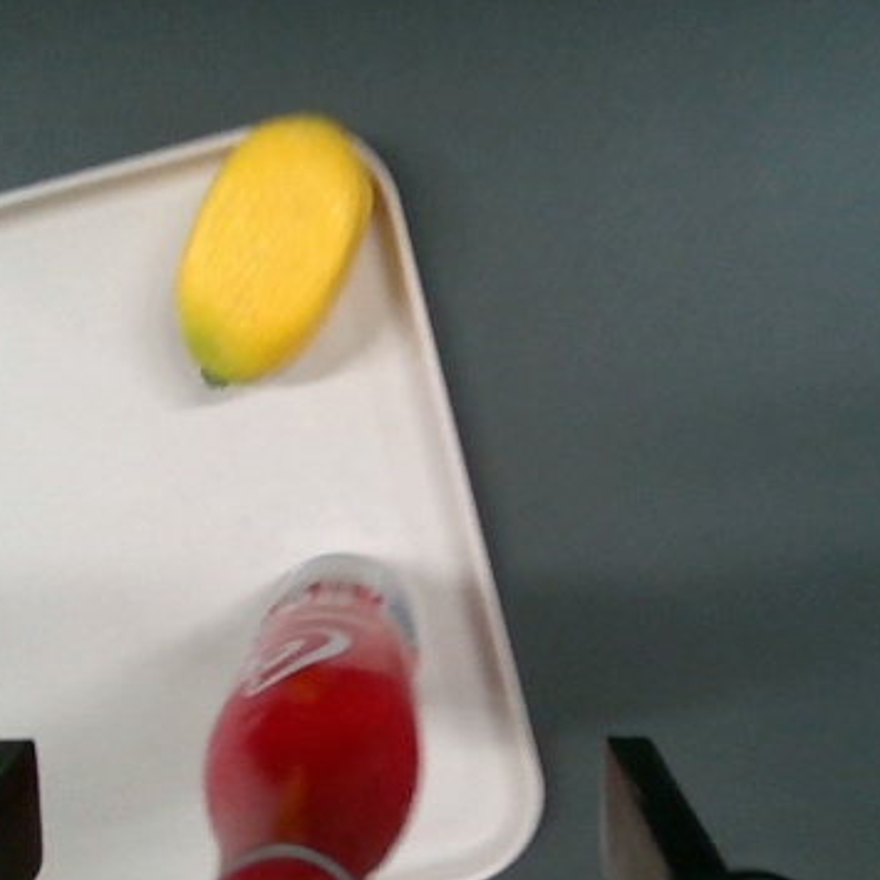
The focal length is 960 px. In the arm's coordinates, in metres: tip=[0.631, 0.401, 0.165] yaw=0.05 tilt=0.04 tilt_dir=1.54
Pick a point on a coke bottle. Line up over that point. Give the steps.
Coke bottle: pixel (308, 787)
Where the gripper would land: (325, 660)
Gap right in the picture ≈ -0.002 m
Gap up in the picture ≈ -0.013 m
Picture right, in the arm's axes = (cos(yaw), sin(yaw)) = (cos(0.05), sin(0.05)) = (0.999, 0.050)
Picture up, in the arm's axes = (-sin(yaw), cos(yaw)) = (-0.050, 0.999)
Move = gap right · picture right + gap up · picture up = -0.002 · (0.999, 0.050) + (-0.013) · (-0.050, 0.999) = (-0.001, -0.013) m
Target = tip + move = (0.631, 0.401) + (-0.001, -0.013) = (0.630, 0.388) m
Distance to move = √((-0.001)² + (-0.013)²) = 0.013 m
Already lined up (within 0.02 m)? 0.013 < 0.02, so yes
